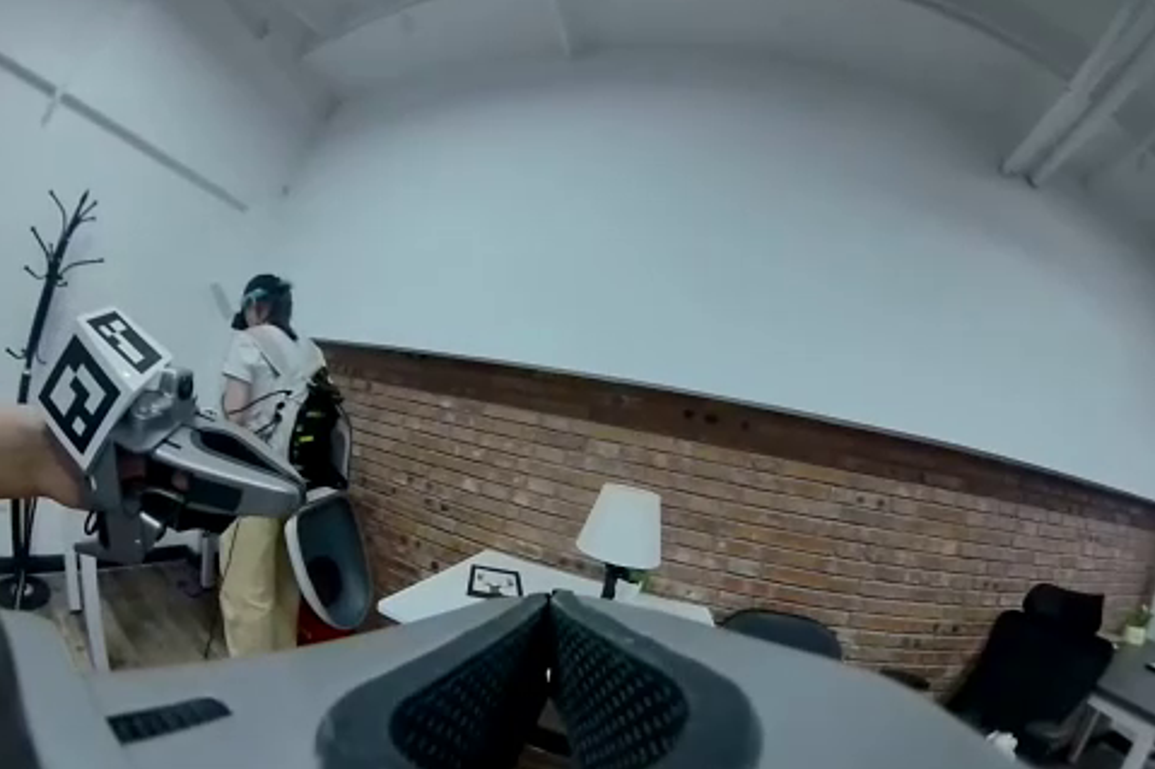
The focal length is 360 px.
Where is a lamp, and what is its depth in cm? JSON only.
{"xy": [618, 533], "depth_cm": 82.4}
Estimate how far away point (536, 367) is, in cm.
120.9
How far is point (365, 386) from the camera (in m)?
1.55
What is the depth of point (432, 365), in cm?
146.7
